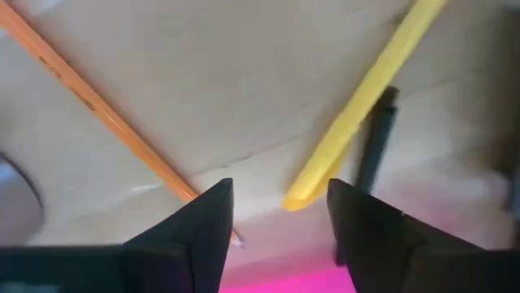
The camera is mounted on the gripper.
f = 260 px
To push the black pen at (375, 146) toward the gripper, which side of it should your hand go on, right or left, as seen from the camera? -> right
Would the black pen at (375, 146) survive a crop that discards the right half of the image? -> no
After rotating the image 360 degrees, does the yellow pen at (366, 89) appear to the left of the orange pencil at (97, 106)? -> no
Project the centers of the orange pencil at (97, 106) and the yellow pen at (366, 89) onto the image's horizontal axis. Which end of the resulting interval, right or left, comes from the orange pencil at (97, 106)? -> left
